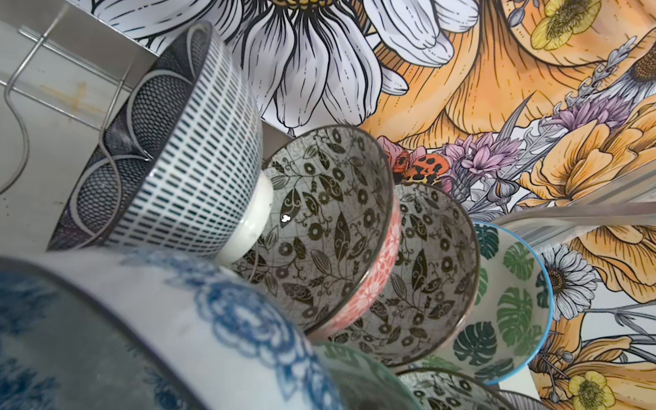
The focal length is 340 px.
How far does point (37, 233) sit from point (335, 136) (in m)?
0.16

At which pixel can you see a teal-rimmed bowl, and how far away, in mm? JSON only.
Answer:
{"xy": [390, 388], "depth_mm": 114}

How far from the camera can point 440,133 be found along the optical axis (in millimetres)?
415

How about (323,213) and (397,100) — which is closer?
(323,213)

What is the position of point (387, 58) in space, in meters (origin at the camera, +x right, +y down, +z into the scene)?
(0.057, -0.130, 0.333)

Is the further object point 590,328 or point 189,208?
point 590,328

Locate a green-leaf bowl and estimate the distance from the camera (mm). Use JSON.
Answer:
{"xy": [507, 304], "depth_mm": 273}

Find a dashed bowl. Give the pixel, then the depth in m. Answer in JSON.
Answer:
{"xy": [200, 154], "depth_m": 0.103}

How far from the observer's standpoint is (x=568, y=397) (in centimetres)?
50.5

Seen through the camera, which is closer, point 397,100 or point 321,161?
point 321,161

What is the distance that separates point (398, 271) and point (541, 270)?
10.1 cm

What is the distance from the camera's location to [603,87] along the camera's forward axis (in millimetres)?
383

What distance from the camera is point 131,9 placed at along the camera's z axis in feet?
0.94

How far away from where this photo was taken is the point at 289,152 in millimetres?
219

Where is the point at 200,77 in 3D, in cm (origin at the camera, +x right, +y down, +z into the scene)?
(-3.6, -3.4, 10.2)

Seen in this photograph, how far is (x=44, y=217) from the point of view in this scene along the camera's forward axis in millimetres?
183

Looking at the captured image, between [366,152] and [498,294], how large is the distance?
0.18m

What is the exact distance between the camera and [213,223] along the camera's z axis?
4.55 inches

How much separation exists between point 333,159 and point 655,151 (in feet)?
1.77

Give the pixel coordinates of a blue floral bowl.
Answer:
[231,324]

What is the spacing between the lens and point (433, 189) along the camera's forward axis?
226 millimetres
